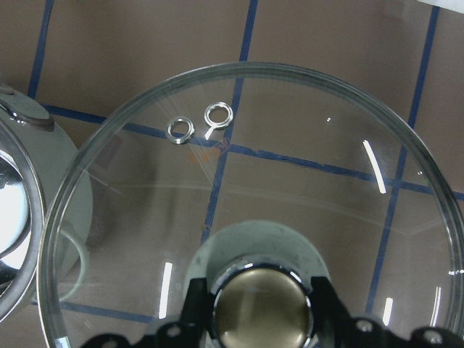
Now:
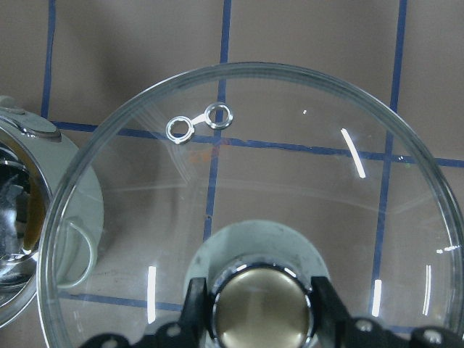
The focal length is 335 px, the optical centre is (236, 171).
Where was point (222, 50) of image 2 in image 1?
[242, 50]
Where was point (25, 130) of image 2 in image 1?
[14, 115]
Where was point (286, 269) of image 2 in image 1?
moved
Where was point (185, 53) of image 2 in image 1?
[200, 47]
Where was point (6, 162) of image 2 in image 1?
out of view
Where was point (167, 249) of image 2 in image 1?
[158, 260]
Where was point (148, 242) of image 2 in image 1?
[138, 251]
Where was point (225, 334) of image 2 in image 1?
moved
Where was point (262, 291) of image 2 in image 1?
moved
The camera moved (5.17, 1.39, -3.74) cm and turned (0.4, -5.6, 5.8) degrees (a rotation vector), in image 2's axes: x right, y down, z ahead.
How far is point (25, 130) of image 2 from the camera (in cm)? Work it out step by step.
Match in image 1: (14, 115)
Lens distortion: small
With the camera's turn undone = (14, 115) rotated by (-0.4, 5.6, -5.8) degrees = (54, 140)
Disparity in x = 54 − 25 = 29 px
Pixels from centre = 54 − 236 = -182 px
Depth = (focal length × move right − pixels from centre × move ahead) ÷ disparity = (335 × 5.17 − (-182) × (-3.74)) ÷ 29 = (1731.95 − 680.68) ÷ 29 = 1051.27 ÷ 29 = 36.3 cm
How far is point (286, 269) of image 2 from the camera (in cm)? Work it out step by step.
Match in image 1: it moved, so can't triangulate
Depth by eye ≈ 13.6 cm
